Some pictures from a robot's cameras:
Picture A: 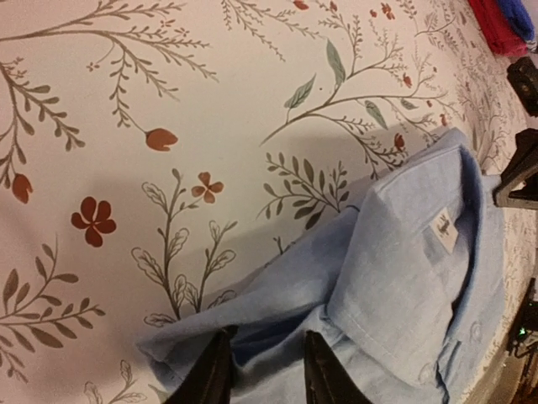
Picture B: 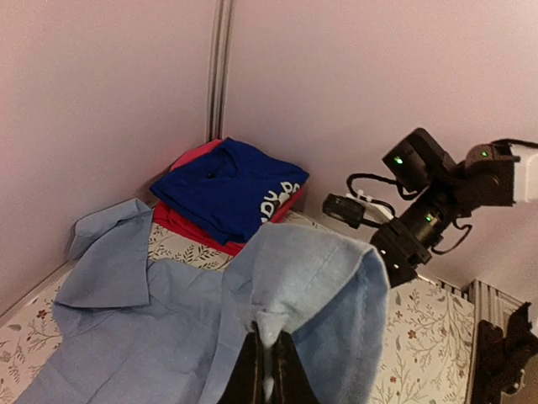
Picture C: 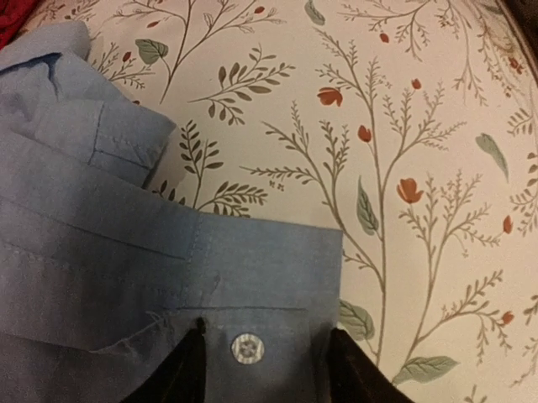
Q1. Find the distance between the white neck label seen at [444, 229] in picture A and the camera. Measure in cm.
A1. 13.8 centimetres

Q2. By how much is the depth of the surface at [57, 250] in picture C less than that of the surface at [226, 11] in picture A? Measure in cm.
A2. 3.3 centimetres

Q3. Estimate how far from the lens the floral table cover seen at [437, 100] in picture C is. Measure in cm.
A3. 12.5 centimetres

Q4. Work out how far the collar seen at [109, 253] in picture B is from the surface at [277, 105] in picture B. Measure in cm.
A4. 44.1 centimetres

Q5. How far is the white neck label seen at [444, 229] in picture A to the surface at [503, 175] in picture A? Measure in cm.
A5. 14.0 centimetres

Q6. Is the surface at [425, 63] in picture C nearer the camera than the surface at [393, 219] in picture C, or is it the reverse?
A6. the surface at [393, 219] in picture C

